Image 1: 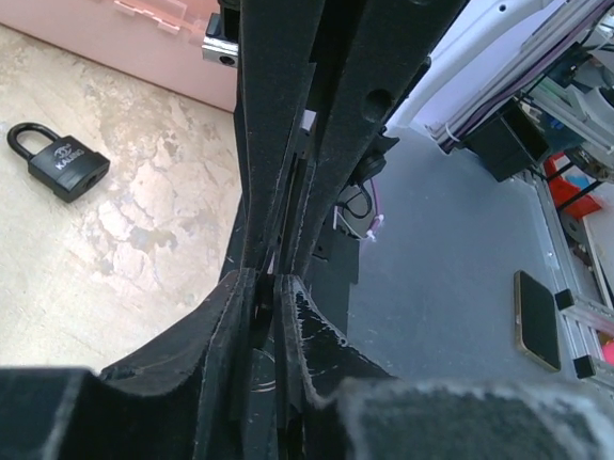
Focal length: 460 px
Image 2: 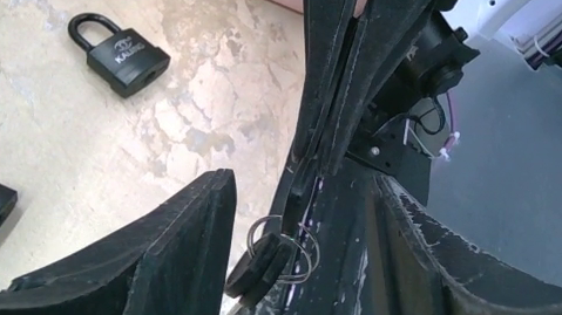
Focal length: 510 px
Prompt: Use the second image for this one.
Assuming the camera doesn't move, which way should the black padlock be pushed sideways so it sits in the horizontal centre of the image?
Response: right

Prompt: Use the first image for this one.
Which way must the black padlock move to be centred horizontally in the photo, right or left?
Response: right

